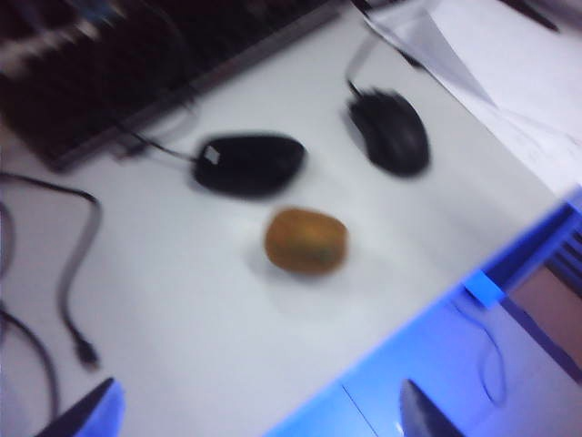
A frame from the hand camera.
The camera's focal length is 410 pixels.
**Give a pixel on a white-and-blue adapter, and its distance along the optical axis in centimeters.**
white-and-blue adapter not found

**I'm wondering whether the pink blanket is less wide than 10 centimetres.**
not visible

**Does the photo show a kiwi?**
yes

